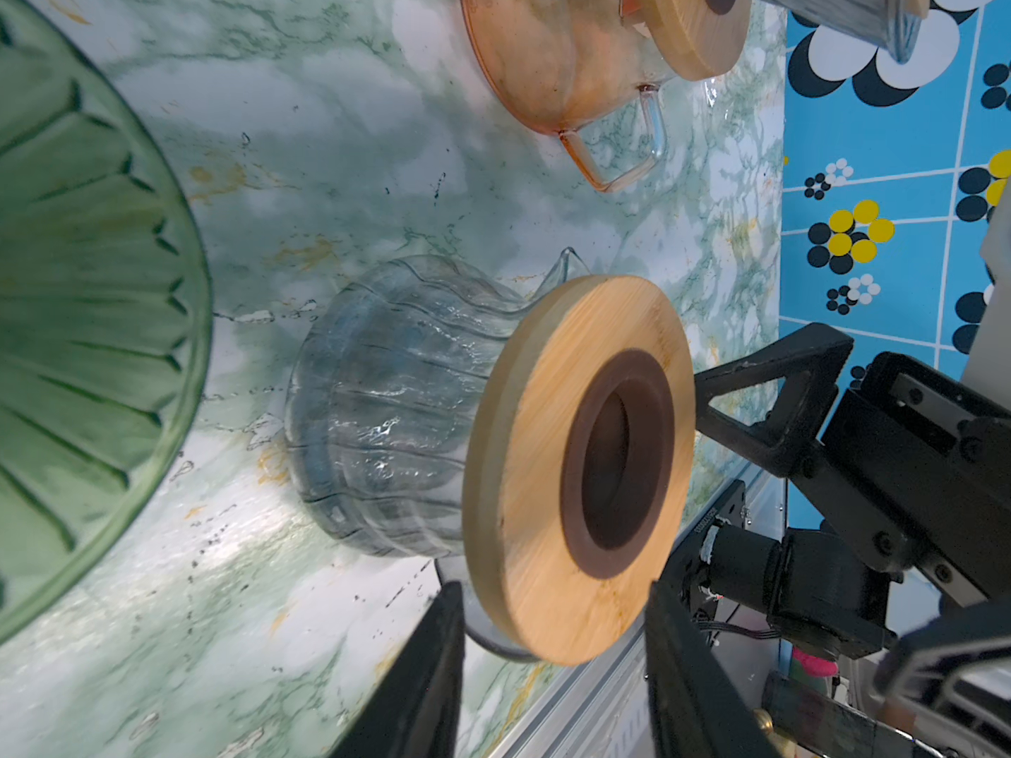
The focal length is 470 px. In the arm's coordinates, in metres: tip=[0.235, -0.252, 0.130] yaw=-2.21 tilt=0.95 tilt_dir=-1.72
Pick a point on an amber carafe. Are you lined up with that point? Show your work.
Amber carafe: at (550, 38)
Spot straight below the gripper: (502, 583)
Gap right in the image ≈ 0.089 m
Gap up in the image ≈ 0.157 m
Image right, in the arm's axes = (cos(yaw), sin(yaw)) = (cos(-2.21), sin(-2.21)) = (-0.597, -0.803)
Image up, in the arm's axes = (-sin(yaw), cos(yaw)) = (0.803, -0.597)
Move = gap right * image right + gap up * image up = 0.089 * (-0.597, -0.803) + 0.157 * (0.803, -0.597) = (0.073, -0.165) m
New position = tip + move = (0.235, -0.252) + (0.073, -0.165) = (0.308, -0.417) m
Length of the move = sqrt(0.073^2 + (-0.165)^2) = 0.180 m
Lined up (within 0.02 m)? 0.180 >= 0.02, so no
